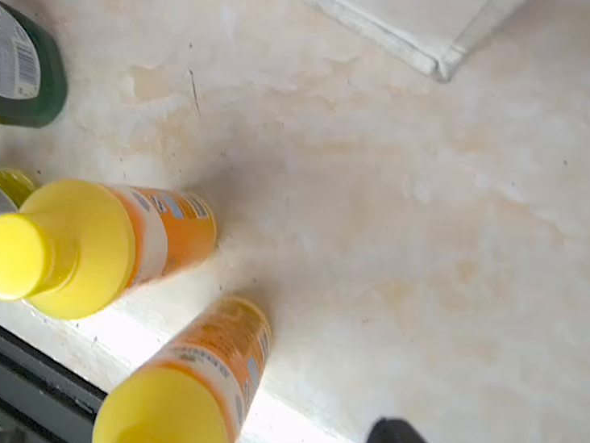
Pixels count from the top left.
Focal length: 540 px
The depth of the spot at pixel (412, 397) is 16.0in.
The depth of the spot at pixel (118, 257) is 8.4in.
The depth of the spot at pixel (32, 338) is 16.6in.
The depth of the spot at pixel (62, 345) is 16.5in.
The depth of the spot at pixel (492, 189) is 15.8in.
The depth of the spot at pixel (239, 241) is 16.2in.
